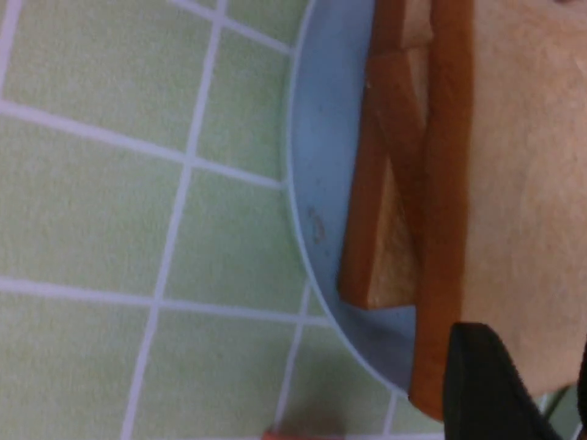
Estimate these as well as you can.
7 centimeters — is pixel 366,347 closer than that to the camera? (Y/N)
N.
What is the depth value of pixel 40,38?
14.1 centimeters.
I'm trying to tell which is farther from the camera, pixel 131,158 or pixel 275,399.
Pixel 275,399.
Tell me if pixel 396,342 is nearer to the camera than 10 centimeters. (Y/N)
N.
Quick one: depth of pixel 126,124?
15.3 centimeters.
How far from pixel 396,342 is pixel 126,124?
11.5 centimeters.
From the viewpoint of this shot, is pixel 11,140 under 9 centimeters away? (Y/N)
N.
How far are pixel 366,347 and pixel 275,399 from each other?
3.5 centimeters.
